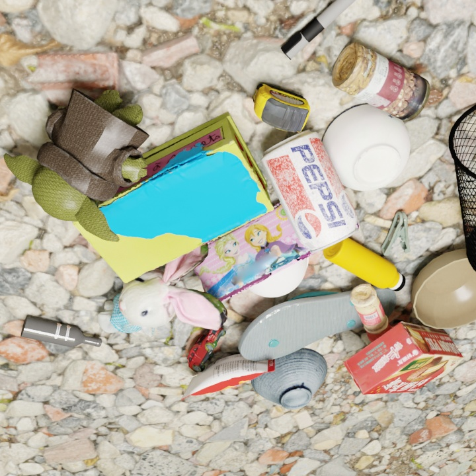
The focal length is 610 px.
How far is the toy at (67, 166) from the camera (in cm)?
67.0
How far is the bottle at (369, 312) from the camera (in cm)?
93.4
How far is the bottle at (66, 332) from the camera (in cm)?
88.8
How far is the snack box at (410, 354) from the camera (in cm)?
97.5
